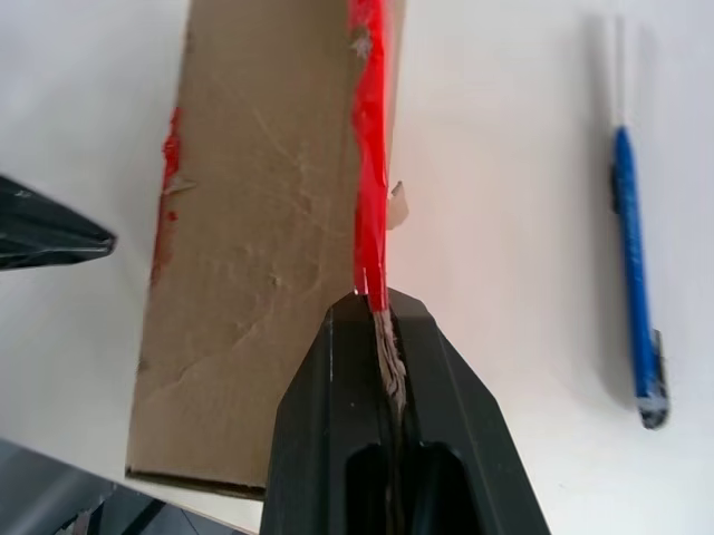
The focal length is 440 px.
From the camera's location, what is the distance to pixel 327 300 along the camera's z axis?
0.348ft

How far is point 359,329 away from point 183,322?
0.061 m

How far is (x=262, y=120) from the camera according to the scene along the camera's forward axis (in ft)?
0.395

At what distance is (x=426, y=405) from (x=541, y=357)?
5.27 inches

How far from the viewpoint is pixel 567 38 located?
19.2 centimetres

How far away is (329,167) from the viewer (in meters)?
0.113

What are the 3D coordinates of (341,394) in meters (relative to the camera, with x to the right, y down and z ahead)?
(-0.001, 0.018, 0.061)

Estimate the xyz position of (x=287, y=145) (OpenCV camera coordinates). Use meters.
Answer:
(-0.017, -0.032, 0.117)

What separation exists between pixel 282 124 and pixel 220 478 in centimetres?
9.1

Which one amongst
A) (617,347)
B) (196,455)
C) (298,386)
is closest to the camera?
(298,386)

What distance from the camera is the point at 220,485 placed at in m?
0.102

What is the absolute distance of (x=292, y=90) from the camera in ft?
0.393

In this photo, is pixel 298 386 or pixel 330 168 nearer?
pixel 298 386

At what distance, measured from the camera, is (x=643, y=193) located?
17.8 centimetres

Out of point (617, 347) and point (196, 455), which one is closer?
point (196, 455)

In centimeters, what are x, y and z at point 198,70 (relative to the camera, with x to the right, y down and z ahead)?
(-4.5, -5.9, 13.0)

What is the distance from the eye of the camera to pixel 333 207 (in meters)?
0.112

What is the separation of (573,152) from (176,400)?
0.584ft

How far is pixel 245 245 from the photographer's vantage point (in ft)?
0.376

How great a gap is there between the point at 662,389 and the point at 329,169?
0.481 feet

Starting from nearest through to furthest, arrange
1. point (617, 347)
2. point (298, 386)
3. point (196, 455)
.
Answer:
point (298, 386) → point (196, 455) → point (617, 347)
